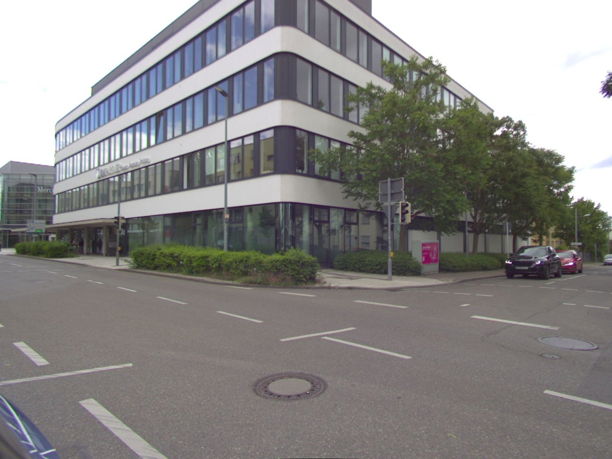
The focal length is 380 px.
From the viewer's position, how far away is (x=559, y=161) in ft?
109

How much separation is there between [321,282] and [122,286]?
265 inches

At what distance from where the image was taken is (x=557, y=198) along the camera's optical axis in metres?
36.6

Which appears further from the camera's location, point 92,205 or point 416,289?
point 92,205

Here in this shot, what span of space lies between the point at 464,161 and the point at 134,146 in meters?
25.5

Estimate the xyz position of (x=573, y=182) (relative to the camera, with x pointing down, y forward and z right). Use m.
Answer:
(-5.14, 41.81, 30.06)

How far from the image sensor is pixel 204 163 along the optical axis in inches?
941

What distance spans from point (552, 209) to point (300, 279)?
1169 inches

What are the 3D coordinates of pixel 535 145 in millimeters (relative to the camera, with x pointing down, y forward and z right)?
(-7101, 32365, 19945)

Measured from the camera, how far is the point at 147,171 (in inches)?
1172

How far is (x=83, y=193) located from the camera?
39.9 m

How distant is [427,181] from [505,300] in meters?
8.78

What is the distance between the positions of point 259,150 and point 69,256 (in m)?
23.5

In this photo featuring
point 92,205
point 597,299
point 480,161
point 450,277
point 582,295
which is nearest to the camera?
point 597,299

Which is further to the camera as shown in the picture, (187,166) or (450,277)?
(187,166)

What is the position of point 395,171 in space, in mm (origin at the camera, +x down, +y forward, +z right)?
(-2708, 18111, 4302)

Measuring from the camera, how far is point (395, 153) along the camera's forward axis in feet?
59.4

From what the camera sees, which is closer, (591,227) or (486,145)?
(486,145)

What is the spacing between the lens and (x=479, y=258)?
24555 mm

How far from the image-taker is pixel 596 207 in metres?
62.1

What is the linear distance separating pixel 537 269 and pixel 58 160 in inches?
1996

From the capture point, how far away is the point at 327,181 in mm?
20874

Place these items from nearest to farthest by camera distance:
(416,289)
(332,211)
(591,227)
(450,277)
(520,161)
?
(416,289), (450,277), (332,211), (520,161), (591,227)
